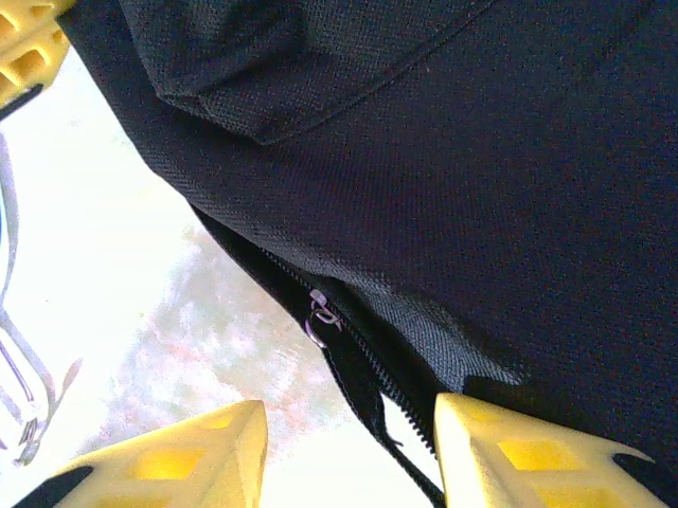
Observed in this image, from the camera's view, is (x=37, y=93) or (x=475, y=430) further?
(x=37, y=93)

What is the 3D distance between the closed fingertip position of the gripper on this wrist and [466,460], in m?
0.031

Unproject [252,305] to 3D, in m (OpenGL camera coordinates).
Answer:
(-0.054, -0.031, -0.251)

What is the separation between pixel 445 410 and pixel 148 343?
258 mm

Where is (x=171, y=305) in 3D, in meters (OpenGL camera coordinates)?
(-0.117, -0.035, -0.281)

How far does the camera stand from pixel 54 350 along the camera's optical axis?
33.1 cm

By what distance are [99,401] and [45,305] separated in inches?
4.17

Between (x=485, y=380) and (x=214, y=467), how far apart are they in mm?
56

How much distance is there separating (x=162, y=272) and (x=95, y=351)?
0.089 metres

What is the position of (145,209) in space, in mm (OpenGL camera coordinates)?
(-145, 34, -303)

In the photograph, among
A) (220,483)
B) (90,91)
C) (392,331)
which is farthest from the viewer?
(90,91)

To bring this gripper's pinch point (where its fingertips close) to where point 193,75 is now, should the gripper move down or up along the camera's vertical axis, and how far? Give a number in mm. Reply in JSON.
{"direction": "up", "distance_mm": 77}

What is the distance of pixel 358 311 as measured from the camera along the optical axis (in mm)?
101

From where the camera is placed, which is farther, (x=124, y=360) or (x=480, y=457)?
(x=124, y=360)

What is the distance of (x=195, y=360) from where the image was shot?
266 mm

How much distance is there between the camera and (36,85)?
14.6cm

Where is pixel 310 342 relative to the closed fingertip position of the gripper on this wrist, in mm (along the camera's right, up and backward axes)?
(-19, -13, -139)

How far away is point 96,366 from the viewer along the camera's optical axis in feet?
1.007

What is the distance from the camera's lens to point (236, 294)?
258 mm

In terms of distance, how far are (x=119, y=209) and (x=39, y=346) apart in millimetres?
140

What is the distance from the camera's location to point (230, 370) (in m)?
0.253

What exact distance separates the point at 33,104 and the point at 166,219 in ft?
0.740

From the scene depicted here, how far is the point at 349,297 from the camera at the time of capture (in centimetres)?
10.1

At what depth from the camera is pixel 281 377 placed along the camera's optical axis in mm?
237

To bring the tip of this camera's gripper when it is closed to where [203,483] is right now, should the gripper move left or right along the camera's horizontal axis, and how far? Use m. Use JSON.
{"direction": "left", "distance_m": 0.022}

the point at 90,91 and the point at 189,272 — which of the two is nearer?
the point at 189,272

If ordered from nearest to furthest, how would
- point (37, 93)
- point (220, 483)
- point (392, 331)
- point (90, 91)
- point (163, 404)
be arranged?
point (220, 483), point (392, 331), point (37, 93), point (163, 404), point (90, 91)
